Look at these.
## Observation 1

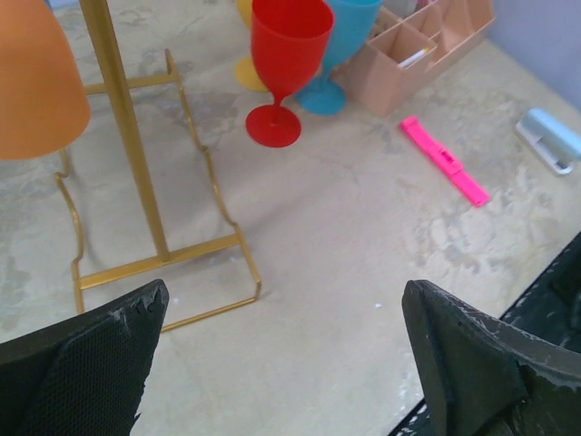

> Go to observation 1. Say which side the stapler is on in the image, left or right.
right
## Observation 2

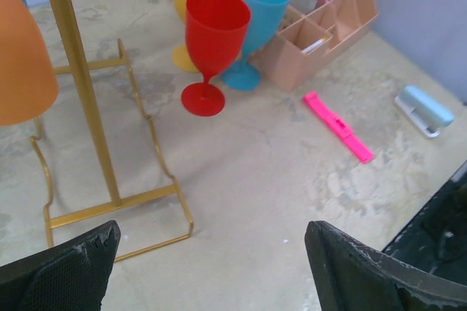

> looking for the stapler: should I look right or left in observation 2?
right
